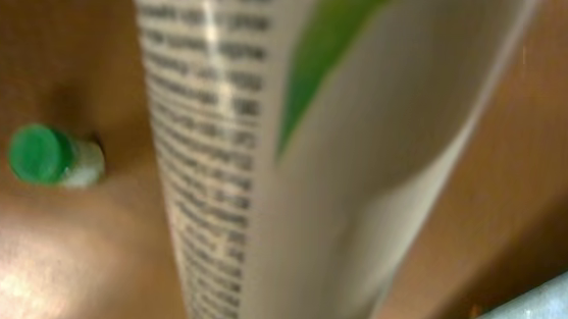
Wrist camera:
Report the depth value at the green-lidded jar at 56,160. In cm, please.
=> 36.8 cm.
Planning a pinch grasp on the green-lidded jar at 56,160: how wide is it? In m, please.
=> 0.062 m.
